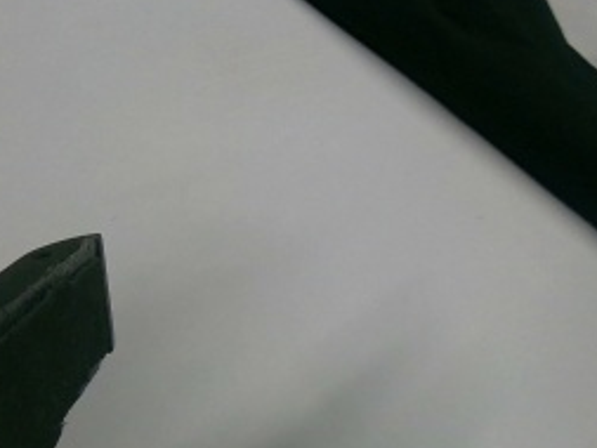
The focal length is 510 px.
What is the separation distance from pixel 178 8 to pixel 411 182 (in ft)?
0.56

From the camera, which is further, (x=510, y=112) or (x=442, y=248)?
(x=510, y=112)

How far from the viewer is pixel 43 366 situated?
0.07 meters

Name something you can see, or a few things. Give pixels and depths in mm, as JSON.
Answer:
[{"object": "white table", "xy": [107, 114], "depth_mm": 225}]

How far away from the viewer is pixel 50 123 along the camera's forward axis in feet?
0.70

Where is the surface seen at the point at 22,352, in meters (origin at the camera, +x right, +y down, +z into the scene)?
(-0.035, 0.016, 0.066)

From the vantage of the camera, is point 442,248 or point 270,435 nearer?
point 270,435

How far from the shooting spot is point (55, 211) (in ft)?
0.61

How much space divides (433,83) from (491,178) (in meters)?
0.07

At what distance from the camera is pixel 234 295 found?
18.2cm

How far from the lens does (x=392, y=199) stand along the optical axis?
0.24 m

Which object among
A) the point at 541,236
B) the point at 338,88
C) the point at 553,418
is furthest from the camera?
the point at 338,88

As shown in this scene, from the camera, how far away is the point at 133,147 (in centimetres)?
21.7

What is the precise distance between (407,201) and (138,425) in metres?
0.15

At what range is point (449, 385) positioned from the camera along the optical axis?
179 mm

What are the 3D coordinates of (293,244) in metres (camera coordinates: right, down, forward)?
(-0.002, 0.008, 0.204)

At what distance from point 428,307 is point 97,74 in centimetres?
18.2

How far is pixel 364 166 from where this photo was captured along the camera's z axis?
24.7cm
